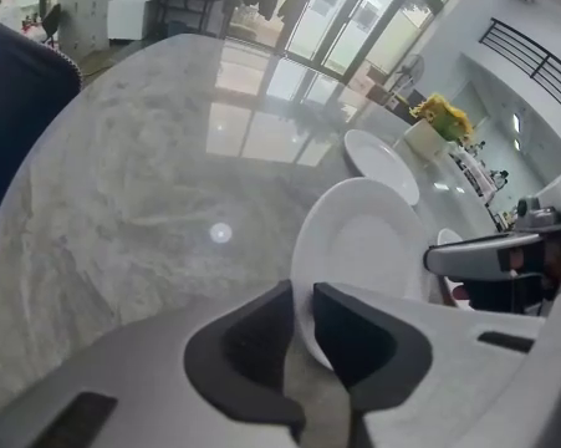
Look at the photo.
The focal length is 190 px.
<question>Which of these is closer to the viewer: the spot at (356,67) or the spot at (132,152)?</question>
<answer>the spot at (132,152)</answer>
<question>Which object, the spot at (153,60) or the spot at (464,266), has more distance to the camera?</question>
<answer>the spot at (153,60)</answer>
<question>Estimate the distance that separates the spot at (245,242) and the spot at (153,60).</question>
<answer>31.0 cm</answer>
